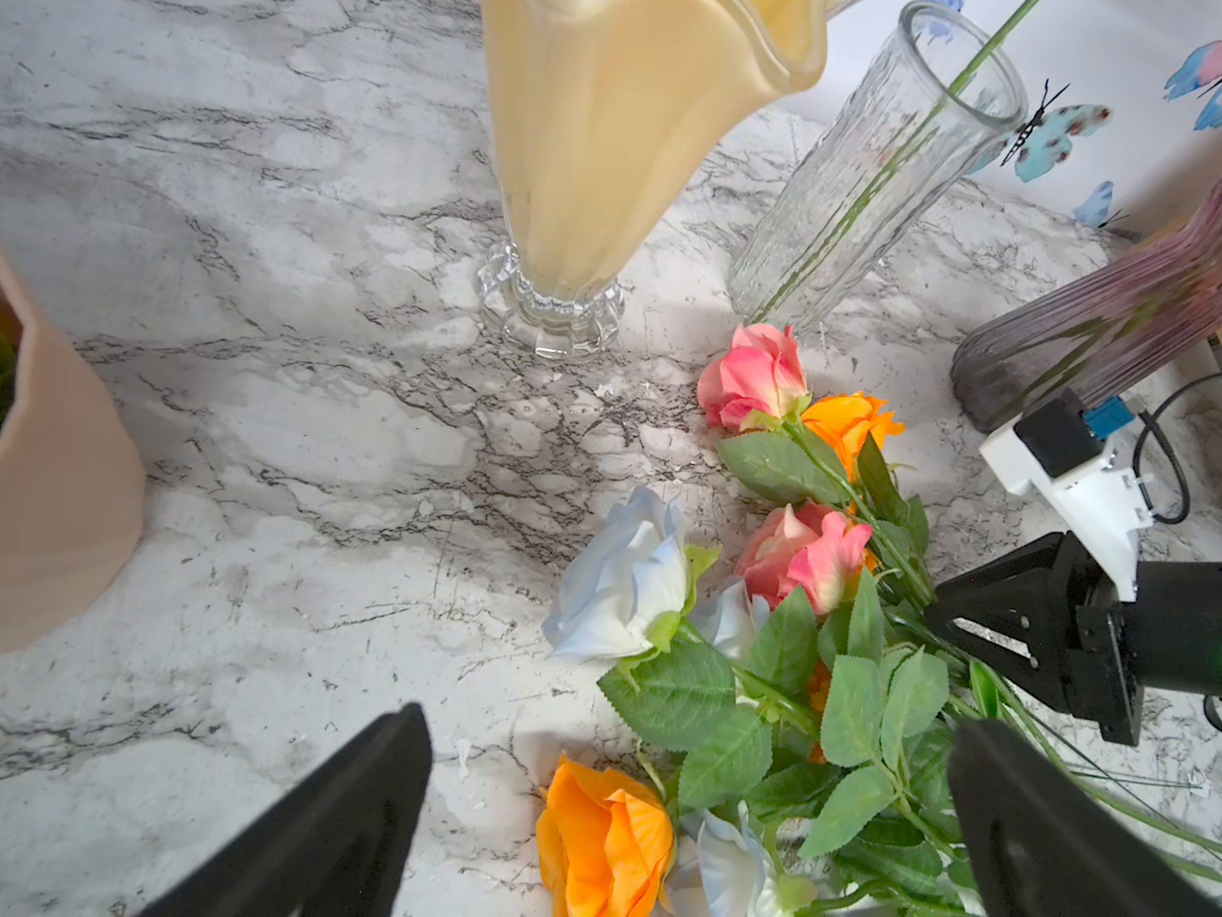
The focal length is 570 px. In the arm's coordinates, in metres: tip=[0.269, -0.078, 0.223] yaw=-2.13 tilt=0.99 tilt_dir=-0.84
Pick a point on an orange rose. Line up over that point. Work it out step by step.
Orange rose: pixel (604, 830)
Where the gripper would land: (517, 733)
Gap right in the image ≈ 0.034 m
Gap up in the image ≈ -0.034 m
Image right, in the arm's axes = (cos(yaw), sin(yaw)) = (cos(-2.13), sin(-2.13)) = (-0.531, -0.848)
Image up, in the arm's axes = (-sin(yaw), cos(yaw)) = (0.848, -0.531)
Move = gap right · image right + gap up · image up = 0.034 · (-0.531, -0.848) + (-0.034) · (0.848, -0.531) = (-0.047, -0.011) m
New position = tip + move = (0.269, -0.078) + (-0.047, -0.011) = (0.222, -0.089) m
Length of the move = √((-0.047)² + (-0.011)²) = 0.048 m
Already lined up (within 0.02 m)? 0.048 ≥ 0.02, so no
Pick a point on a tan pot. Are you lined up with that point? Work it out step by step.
Tan pot: pixel (22, 544)
Where the gripper would land: (517, 733)
Gap right in the image ≈ -0.167 m
Gap up in the image ≈ 0.051 m
Image right, in the arm's axes = (cos(yaw), sin(yaw)) = (cos(-2.13), sin(-2.13)) = (-0.531, -0.848)
Image up, in the arm's axes = (-sin(yaw), cos(yaw)) = (0.848, -0.531)
Move = gap right · image right + gap up · image up = -0.167 · (-0.531, -0.848) + 0.051 · (0.848, -0.531) = (0.132, 0.115) m
New position = tip + move = (0.269, -0.078) + (0.132, 0.115) = (0.401, 0.037) m
Length of the move = √(0.132² + 0.115²) = 0.175 m
Lined up (within 0.02 m)? 0.175 ≥ 0.02, so no
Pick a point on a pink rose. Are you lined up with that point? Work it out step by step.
Pink rose: pixel (749, 386)
Where the gripper would land: (517, 733)
Gap right in the image ≈ 0.094 m
Gap up in the image ≈ 0.157 m
Image right, in the arm's axes = (cos(yaw), sin(yaw)) = (cos(-2.13), sin(-2.13)) = (-0.531, -0.848)
Image up, in the arm's axes = (-sin(yaw), cos(yaw)) = (0.848, -0.531)
Move = gap right · image right + gap up · image up = 0.094 · (-0.531, -0.848) + 0.157 · (0.848, -0.531) = (0.083, -0.163) m
New position = tip + move = (0.269, -0.078) + (0.083, -0.163) = (0.352, -0.241) m
Length of the move = √(0.083² + (-0.163)²) = 0.183 m
Lined up (within 0.02 m)? 0.183 ≥ 0.02, so no
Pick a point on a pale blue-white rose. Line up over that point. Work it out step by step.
Pale blue-white rose: pixel (626, 583)
Where the gripper would land: (517, 733)
Gap right in the image ≈ 0.021 m
Gap up in the image ≈ 0.047 m
Image right, in the arm's axes = (cos(yaw), sin(yaw)) = (cos(-2.13), sin(-2.13)) = (-0.531, -0.848)
Image up, in the arm's axes = (-sin(yaw), cos(yaw)) = (0.848, -0.531)
Move = gap right · image right + gap up · image up = 0.021 · (-0.531, -0.848) + 0.047 · (0.848, -0.531) = (0.029, -0.043) m
New position = tip + move = (0.269, -0.078) + (0.029, -0.043) = (0.298, -0.121) m
Length of the move = √(0.029² + (-0.043)²) = 0.052 m
Already lined up (within 0.02 m)? 0.052 ≥ 0.02, so no
